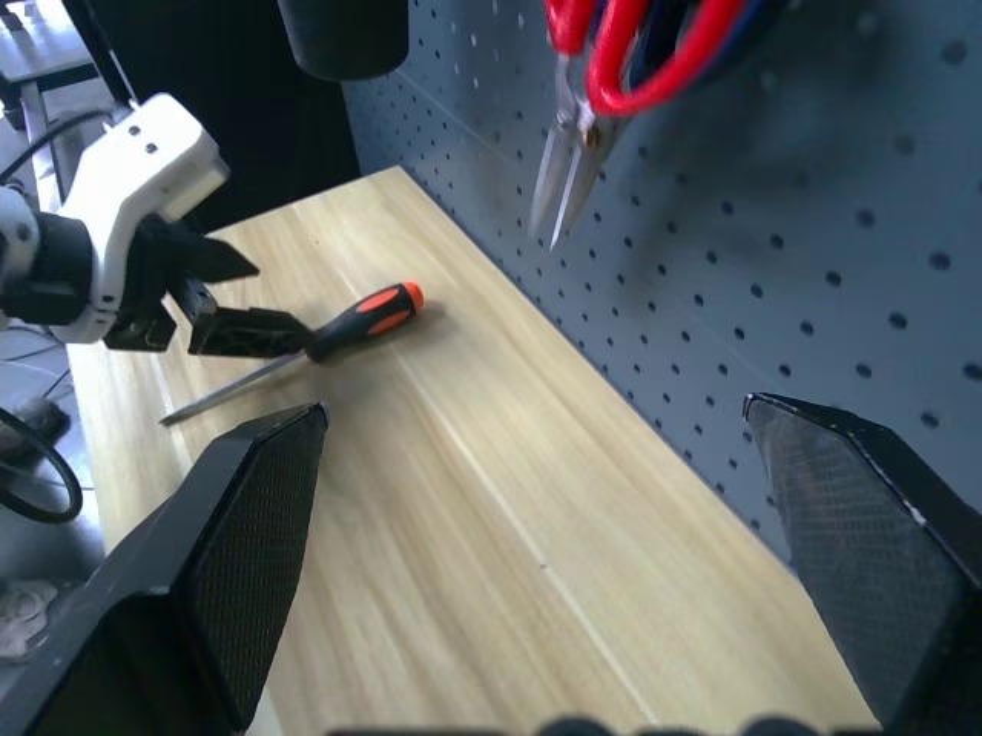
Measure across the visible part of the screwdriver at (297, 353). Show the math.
Physical size ≈ 18.2 cm
Edges: (160, 422), (421, 292)
Apparent size = √((421 - 160)² + (422 - 292)²) = 292 px
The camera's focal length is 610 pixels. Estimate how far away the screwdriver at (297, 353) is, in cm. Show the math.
Depth = focal length × physical size / apparent size = 610 × 18.2 / 292 = 38.0 cm
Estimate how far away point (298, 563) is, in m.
0.09
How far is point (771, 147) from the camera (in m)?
0.20
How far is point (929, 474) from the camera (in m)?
0.07
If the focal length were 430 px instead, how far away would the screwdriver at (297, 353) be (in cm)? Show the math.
Depth = focal length × physical size / apparent size = 430 × 18.2 / 292 = 26.8 cm
